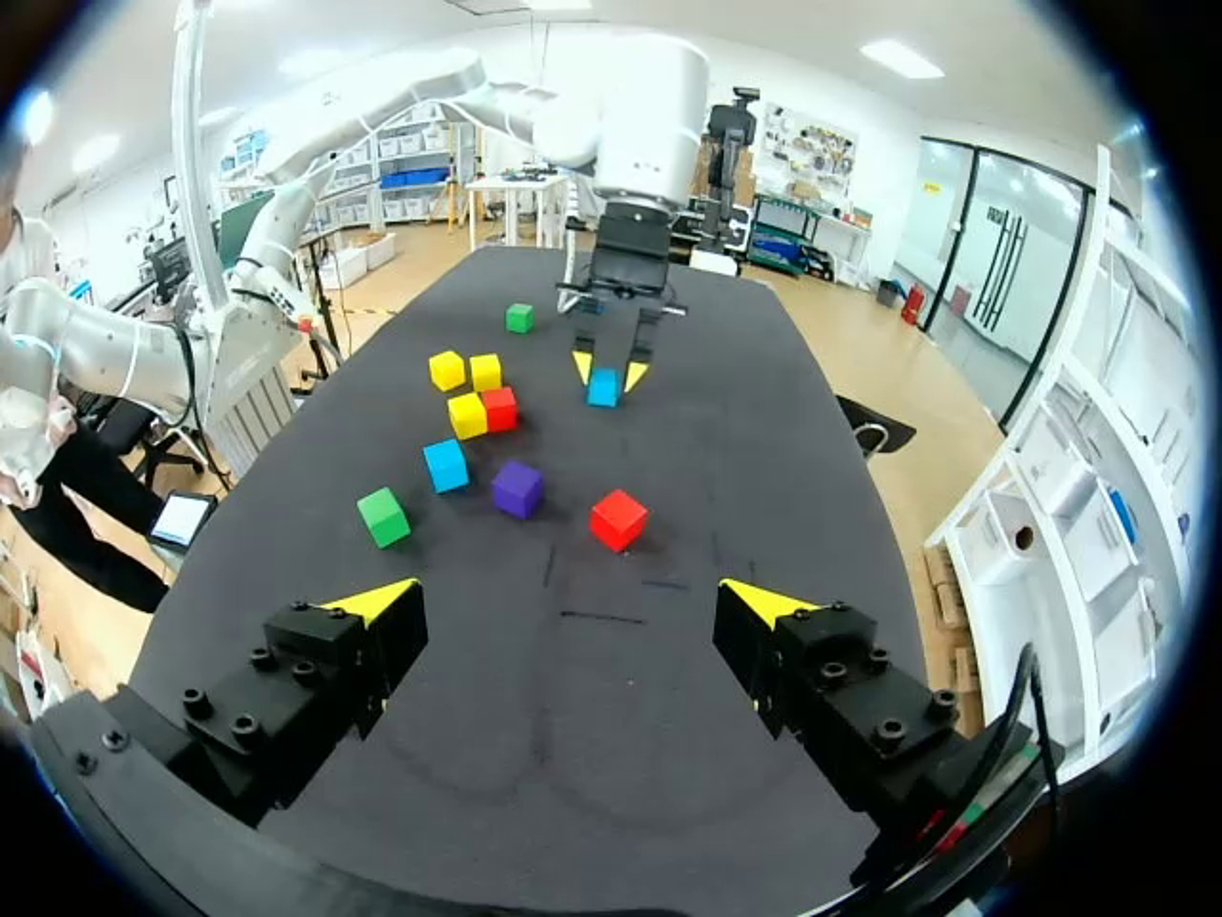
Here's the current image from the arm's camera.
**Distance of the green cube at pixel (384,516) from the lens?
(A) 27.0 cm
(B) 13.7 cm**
(A)

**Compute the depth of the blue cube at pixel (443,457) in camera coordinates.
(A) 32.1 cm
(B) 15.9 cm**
(A)

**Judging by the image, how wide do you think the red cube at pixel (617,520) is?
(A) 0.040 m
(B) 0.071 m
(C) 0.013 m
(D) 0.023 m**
(A)

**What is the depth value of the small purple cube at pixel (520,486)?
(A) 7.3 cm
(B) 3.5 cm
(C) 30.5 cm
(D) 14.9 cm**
(C)

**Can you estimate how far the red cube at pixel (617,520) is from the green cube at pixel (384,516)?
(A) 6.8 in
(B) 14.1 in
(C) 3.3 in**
(A)

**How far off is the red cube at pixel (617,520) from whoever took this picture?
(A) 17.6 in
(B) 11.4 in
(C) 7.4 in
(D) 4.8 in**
(B)

